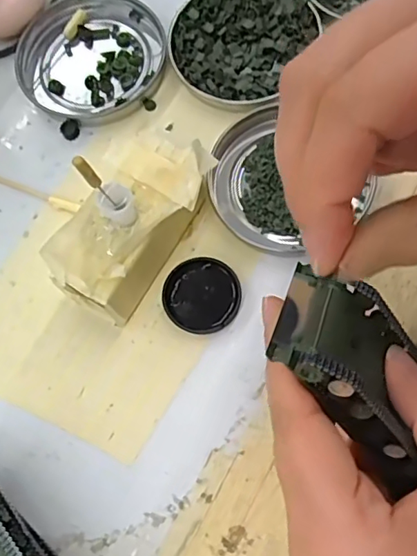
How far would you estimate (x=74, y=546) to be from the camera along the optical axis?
228mm

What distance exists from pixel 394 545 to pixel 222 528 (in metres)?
0.093

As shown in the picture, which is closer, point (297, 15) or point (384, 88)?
point (384, 88)

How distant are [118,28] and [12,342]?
0.182 metres

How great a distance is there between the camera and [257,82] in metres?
0.290

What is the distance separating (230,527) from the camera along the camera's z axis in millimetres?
223

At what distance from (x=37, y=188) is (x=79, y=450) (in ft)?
0.443

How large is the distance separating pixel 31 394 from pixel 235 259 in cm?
11.4

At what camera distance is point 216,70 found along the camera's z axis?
0.292 meters

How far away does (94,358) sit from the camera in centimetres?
25.6

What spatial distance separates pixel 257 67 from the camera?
0.297 metres

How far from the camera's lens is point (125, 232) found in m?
0.238

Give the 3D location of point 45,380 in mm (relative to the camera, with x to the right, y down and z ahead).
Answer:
(-76, 48, 255)

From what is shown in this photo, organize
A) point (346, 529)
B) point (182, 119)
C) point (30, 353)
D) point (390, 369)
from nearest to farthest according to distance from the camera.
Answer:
point (346, 529) → point (390, 369) → point (30, 353) → point (182, 119)

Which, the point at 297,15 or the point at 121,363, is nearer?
the point at 121,363

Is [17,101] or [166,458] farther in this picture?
[17,101]

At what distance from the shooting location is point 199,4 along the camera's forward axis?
0.308m

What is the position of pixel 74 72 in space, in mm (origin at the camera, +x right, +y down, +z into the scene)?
(-73, -111, 312)

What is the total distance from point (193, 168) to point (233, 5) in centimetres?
11.8

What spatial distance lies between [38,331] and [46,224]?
5.5 cm

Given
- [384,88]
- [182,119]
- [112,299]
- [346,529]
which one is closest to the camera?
[384,88]

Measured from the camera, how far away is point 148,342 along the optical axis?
255 millimetres

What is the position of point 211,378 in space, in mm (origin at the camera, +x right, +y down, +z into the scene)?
(2, 46, 246)
